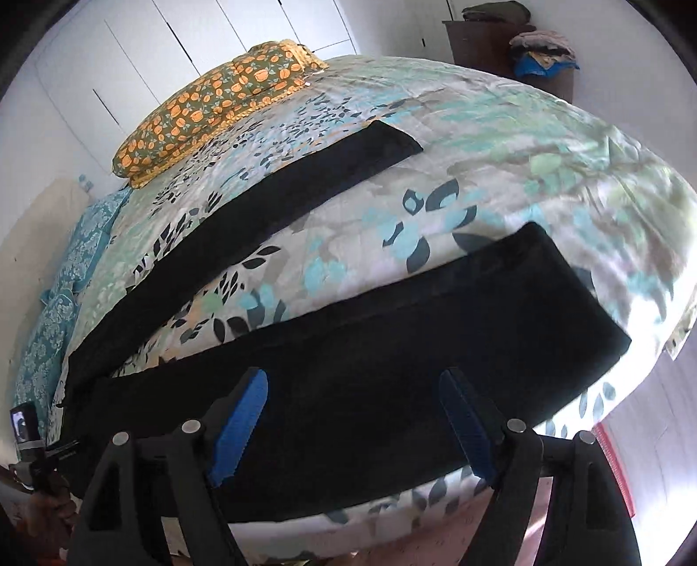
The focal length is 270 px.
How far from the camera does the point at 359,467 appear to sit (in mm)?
132

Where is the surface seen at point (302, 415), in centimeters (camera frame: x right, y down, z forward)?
(-3.1, 8.8, 16.3)

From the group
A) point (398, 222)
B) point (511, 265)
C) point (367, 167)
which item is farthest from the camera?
point (367, 167)

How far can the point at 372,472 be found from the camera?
128 mm

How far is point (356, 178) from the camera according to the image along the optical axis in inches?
12.78

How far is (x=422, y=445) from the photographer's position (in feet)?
0.421

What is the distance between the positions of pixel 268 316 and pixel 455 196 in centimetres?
21.5

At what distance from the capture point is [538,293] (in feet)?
0.486

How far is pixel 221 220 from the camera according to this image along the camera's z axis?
38.7cm

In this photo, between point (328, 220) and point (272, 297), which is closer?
point (272, 297)

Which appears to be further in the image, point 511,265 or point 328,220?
point 328,220

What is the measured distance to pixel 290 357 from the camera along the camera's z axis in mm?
196

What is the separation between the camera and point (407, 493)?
124 mm

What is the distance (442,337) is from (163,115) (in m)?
1.191

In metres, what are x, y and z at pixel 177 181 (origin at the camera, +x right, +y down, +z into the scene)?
(-0.556, -0.341, 0.715)

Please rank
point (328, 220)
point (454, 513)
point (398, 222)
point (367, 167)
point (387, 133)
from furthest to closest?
point (387, 133) > point (367, 167) > point (328, 220) > point (398, 222) > point (454, 513)

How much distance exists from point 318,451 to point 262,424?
0.157 ft

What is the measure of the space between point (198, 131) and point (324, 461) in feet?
3.801

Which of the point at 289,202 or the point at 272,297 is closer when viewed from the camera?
the point at 272,297

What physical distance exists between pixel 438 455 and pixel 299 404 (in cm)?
9.7

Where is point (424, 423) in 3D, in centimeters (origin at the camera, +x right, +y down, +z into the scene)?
(4.3, 8.0, 13.6)

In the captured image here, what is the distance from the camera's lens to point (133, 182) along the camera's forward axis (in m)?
0.944

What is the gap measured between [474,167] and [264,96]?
0.904 metres
